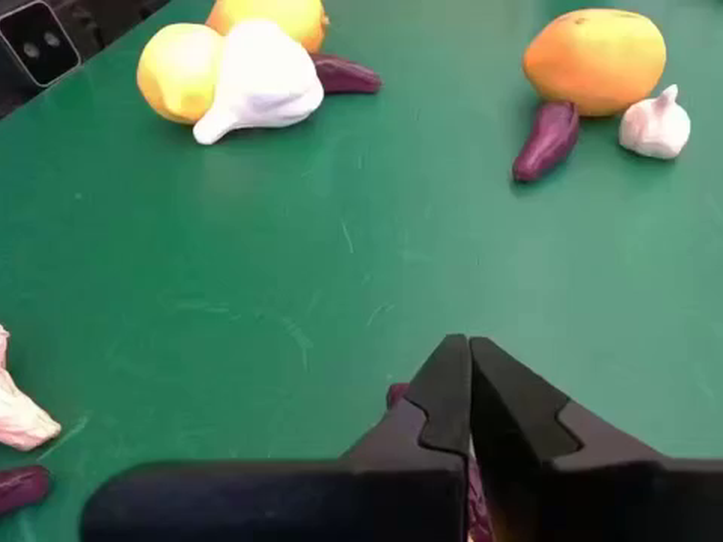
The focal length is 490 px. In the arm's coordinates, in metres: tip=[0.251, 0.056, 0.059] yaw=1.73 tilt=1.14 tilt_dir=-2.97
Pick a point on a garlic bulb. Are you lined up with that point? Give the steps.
Garlic bulb: at (654, 130)
Where the gripper would land if lowered straight down: (463, 470)
Gap right in the image ≈ 0.108 m
Gap up in the image ≈ 0.165 m
Image right, in the arm's axes = (cos(yaw), sin(yaw)) = (cos(1.73), sin(1.73)) = (-0.159, 0.987)
Image up, in the arm's axes = (-sin(yaw), cos(yaw)) = (-0.987, -0.159)
Move = gap right × image right + gap up × image up = 0.108 × (-0.159, 0.987) + 0.165 × (-0.987, -0.159) = (-0.180, 0.080) m
Target = tip + move = (0.251, 0.056) + (-0.180, 0.080) = (0.071, 0.136) m
Length of the move = √((-0.180)² + 0.080²) = 0.197 m
Lined up (within 0.02 m)? 0.197 ≥ 0.02, so no
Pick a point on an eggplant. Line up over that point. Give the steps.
Eggplant: at (553, 136)
Where the gripper would land if lowered straight down: (463, 470)
Gap right in the image ≈ 0.055 m
Gap up in the image ≈ 0.161 m
Image right, in the arm's axes = (cos(yaw), sin(yaw)) = (cos(1.73), sin(1.73)) = (-0.159, 0.987)
Image up, in the arm's axes = (-sin(yaw), cos(yaw)) = (-0.987, -0.159)
Move = gap right × image right + gap up × image up = 0.055 × (-0.159, 0.987) + 0.161 × (-0.987, -0.159) = (-0.168, 0.029) m
Target = tip + move = (0.251, 0.056) + (-0.168, 0.029) = (0.083, 0.085) m
Length of the move = √((-0.168)² + 0.029²) = 0.170 m
Already lined up (within 0.02 m)? 0.170 ≥ 0.02, so no
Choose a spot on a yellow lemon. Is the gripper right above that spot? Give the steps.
Yellow lemon: at (178, 62)
Where the gripper would land if lowered straight down: (463, 470)
Gap right in the image ≈ -0.140 m
Gap up in the image ≈ 0.195 m
Image right, in the arm's axes = (cos(yaw), sin(yaw)) = (cos(1.73), sin(1.73)) = (-0.159, 0.987)
Image up, in the arm's axes = (-sin(yaw), cos(yaw)) = (-0.987, -0.159)
Move = gap right × image right + gap up × image up = -0.140 × (-0.159, 0.987) + 0.195 × (-0.987, -0.159) = (-0.170, -0.169) m
Target = tip + move = (0.251, 0.056) + (-0.170, -0.169) = (0.081, -0.113) m
Length of the move = √((-0.170)² + (-0.169)²) = 0.240 m
Lined up (within 0.02 m)? 0.240 ≥ 0.02, so no
